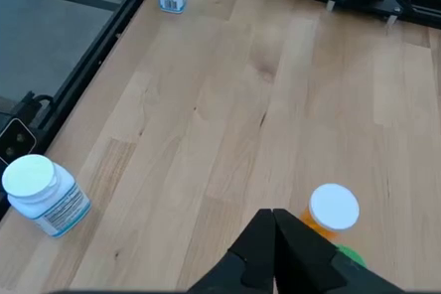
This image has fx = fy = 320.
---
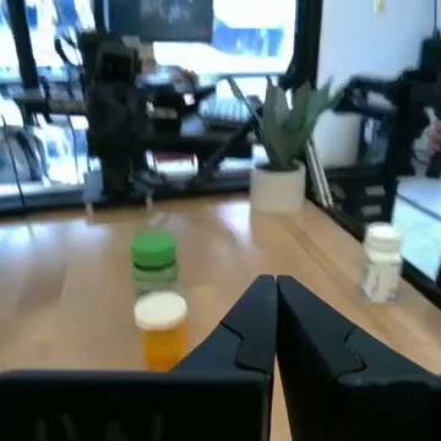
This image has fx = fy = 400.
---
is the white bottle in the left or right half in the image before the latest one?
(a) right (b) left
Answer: b
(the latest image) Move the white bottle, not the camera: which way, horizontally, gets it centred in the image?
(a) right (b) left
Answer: b
